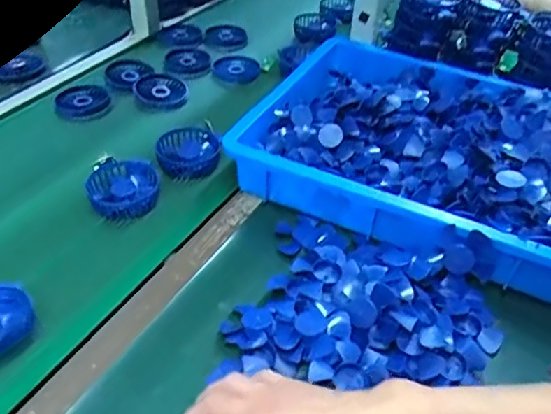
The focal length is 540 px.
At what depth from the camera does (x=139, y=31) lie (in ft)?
3.488

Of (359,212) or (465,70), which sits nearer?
(359,212)

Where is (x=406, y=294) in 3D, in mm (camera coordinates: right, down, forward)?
(136, 91, 557)

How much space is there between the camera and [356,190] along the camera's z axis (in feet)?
1.991

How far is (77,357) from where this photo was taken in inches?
20.64

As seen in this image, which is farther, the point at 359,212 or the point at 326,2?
the point at 326,2

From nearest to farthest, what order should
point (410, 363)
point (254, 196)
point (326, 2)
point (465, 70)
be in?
point (410, 363) → point (254, 196) → point (465, 70) → point (326, 2)

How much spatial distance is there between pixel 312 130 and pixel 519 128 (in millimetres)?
273

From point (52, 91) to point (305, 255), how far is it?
540 millimetres

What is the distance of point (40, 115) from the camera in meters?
0.865

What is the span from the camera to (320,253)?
1.949ft

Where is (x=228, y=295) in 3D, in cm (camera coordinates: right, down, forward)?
(-5.1, 9.5, 57.7)

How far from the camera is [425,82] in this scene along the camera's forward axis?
2.880 ft

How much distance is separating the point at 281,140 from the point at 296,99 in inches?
3.01

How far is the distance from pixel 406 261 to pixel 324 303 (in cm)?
10.4

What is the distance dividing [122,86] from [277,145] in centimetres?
36.3

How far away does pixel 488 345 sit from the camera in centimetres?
54.7

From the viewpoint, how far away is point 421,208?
0.591 meters

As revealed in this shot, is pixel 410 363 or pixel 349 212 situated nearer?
pixel 410 363

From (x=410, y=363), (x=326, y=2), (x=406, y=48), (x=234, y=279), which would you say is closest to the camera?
(x=410, y=363)

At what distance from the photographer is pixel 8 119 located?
0.852 m

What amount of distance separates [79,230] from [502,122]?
0.590m

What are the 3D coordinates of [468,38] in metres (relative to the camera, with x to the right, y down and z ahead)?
(0.311, -0.272, 0.864)
